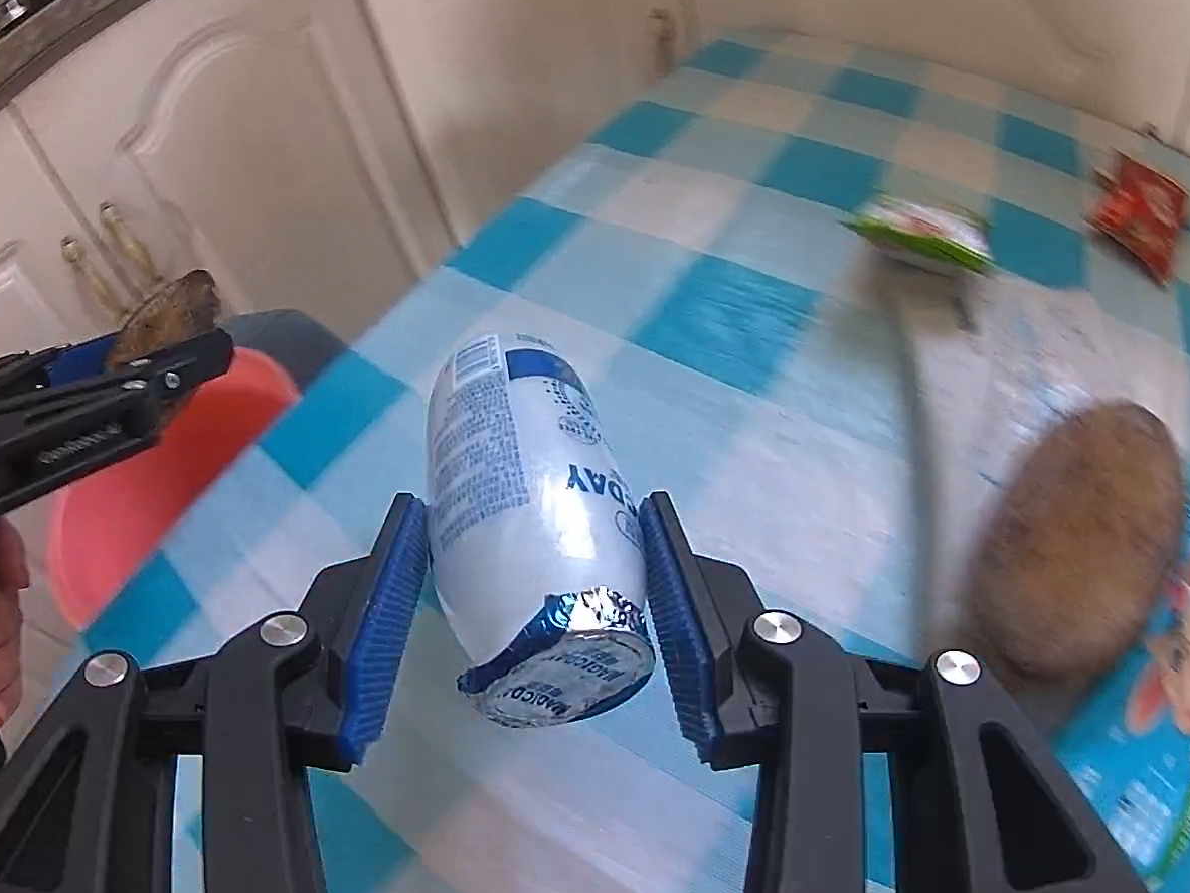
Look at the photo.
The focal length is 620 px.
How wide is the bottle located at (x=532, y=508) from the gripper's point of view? about 37 millimetres
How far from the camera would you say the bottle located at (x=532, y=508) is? about 101 millimetres
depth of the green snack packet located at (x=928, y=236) about 184 millimetres
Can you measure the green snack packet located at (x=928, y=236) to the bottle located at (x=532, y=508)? about 174 millimetres
